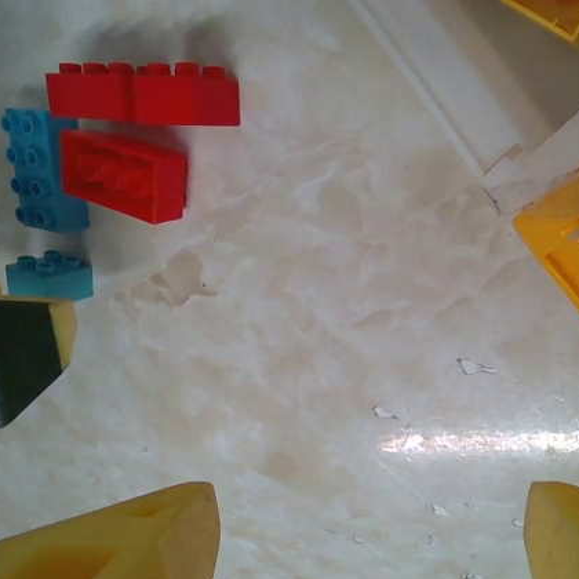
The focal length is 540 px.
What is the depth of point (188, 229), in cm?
27.9
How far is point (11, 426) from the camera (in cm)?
41.4
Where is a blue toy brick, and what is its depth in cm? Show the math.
Position in the image: (47, 208)
Edges: (37, 111), (52, 230)
Span in pixels = √((52 - 37)² + (230 - 111)²) = 120 px
True span ≈ 6.2 cm
Depth = focal length × true span / span in pixels = 540 × 6.2 / 120 = 27.9 cm
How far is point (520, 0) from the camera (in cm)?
16.5
